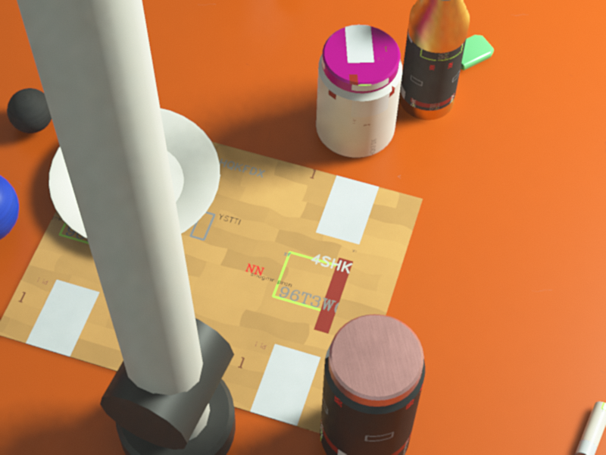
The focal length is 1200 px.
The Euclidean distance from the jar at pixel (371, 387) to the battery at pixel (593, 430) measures 23.9 centimeters.
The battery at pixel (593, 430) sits 98.5 centimeters from the camera.
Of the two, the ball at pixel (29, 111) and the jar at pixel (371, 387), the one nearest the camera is the jar.
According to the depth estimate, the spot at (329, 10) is 123.7 centimeters from the camera.
